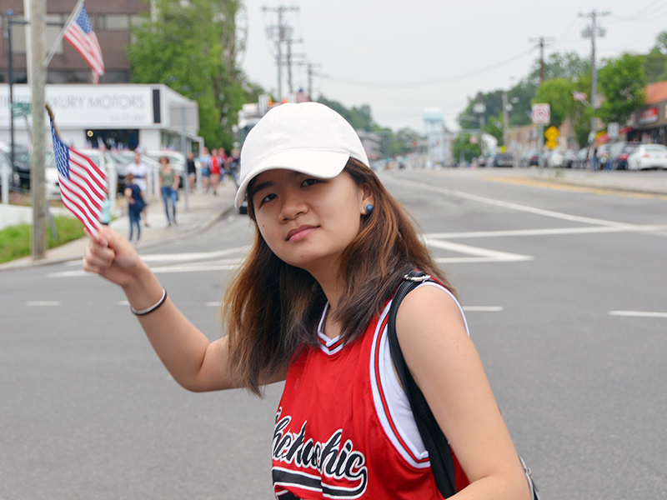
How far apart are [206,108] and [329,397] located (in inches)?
1950

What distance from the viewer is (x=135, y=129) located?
135 ft

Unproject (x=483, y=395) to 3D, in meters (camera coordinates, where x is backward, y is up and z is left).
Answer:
(-1.37, -0.28, -0.29)

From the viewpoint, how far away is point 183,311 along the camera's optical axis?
829 cm

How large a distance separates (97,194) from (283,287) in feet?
1.86

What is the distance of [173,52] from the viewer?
1978 inches

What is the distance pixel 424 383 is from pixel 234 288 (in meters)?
0.90

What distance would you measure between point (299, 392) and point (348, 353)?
0.20 meters

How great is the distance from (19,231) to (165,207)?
375 cm

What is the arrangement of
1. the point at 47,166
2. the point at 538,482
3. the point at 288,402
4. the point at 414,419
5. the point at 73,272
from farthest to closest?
the point at 47,166
the point at 73,272
the point at 538,482
the point at 288,402
the point at 414,419

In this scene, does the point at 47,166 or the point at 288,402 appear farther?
the point at 47,166

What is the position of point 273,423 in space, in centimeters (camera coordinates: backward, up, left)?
(-478, -116, 40)

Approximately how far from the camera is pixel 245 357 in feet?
6.73

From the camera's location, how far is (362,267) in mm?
1699

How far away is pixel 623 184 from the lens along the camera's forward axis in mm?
26828

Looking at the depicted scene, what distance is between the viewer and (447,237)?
1545 cm

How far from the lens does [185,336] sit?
2070 mm

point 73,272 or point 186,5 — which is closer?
point 73,272

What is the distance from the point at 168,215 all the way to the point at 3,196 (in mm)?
5691

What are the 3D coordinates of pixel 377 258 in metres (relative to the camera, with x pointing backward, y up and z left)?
(-1.70, -0.02, -0.10)

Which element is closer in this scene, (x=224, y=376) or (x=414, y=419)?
(x=414, y=419)

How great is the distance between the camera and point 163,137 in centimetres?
4388

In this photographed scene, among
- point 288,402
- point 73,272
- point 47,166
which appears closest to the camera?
point 288,402
